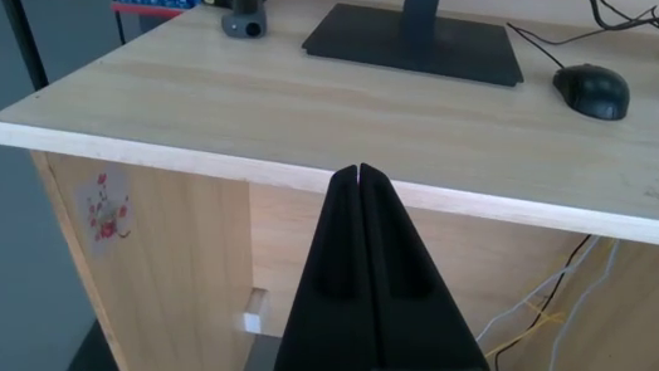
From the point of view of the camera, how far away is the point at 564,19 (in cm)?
69.7

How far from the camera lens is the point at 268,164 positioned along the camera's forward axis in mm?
315

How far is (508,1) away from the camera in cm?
69.4

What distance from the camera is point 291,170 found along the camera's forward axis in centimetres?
31.5

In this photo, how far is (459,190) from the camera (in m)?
0.31

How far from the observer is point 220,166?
1.044 feet

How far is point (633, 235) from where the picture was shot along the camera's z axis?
12.01 inches

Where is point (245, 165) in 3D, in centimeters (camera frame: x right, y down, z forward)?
(-6.6, -1.5, 31.7)

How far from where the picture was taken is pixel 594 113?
428 millimetres

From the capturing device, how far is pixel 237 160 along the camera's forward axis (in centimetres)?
31.7

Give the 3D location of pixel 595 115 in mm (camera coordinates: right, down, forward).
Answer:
(277, -73, 428)
